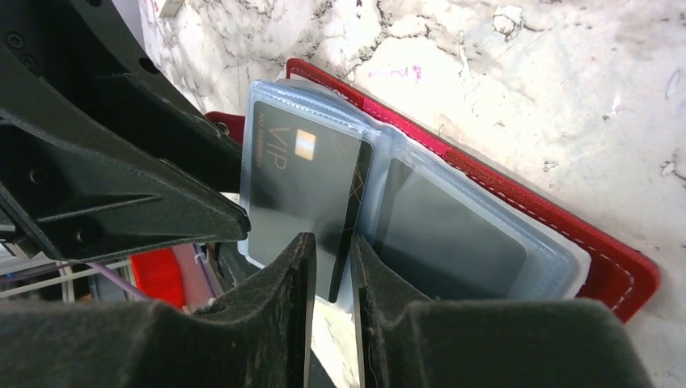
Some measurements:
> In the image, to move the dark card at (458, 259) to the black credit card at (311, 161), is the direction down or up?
Up
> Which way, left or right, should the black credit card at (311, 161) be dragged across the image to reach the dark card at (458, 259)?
Right
